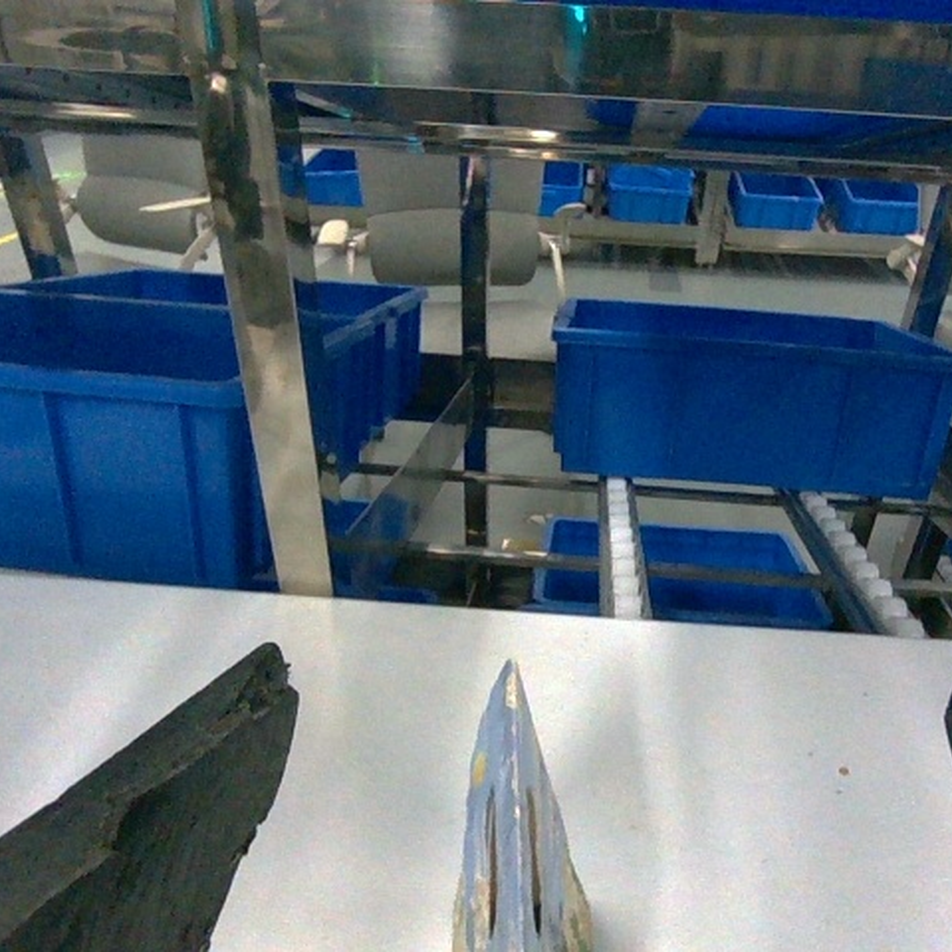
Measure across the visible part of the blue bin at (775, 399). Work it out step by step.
Real size ≈ 44.1 cm
Endpoints: (555, 383), (951, 413)
Apparent size = √((951 − 555)² + (413 − 383)²) = 397 px
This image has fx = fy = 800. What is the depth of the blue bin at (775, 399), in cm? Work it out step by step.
Depth = focal length × real size ÷ apparent size = 800 × 44.1 ÷ 397 = 88.9 cm
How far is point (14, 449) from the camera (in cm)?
57.4
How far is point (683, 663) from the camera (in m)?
0.500
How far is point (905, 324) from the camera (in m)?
1.115
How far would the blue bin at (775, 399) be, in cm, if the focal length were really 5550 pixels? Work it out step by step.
Depth = focal length × real size ÷ apparent size = 5550 × 44.1 ÷ 397 = 616.5 cm
